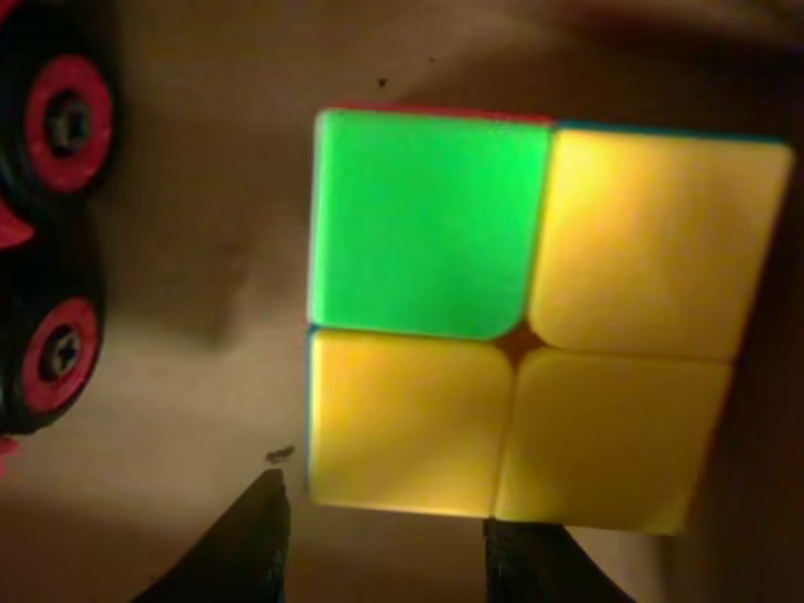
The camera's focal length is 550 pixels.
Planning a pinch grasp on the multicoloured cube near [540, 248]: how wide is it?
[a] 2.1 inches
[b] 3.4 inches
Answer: a
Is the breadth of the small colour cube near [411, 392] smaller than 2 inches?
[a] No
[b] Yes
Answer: b
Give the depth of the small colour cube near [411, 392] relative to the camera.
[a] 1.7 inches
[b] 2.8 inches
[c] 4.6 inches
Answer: b
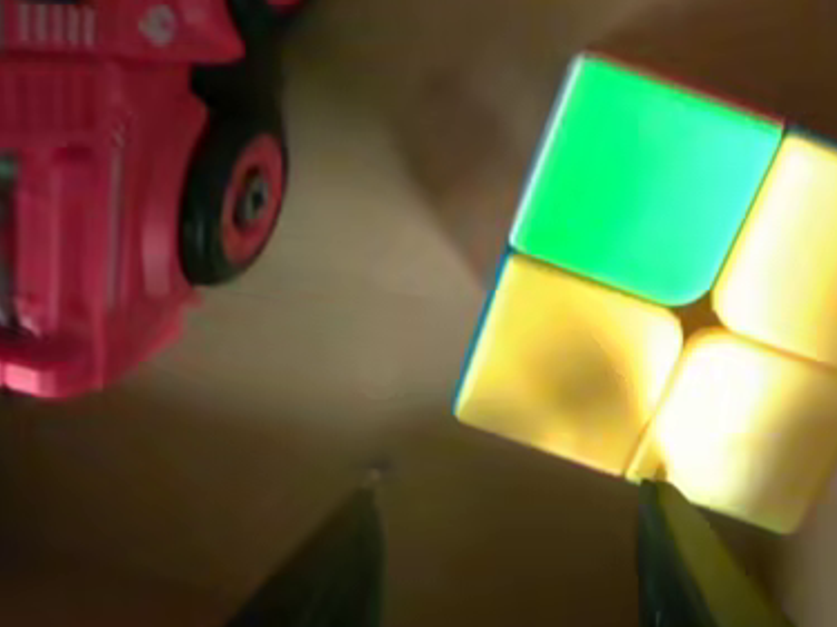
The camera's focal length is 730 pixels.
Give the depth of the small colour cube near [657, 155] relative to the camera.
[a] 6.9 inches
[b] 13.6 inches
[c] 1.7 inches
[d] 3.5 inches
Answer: d
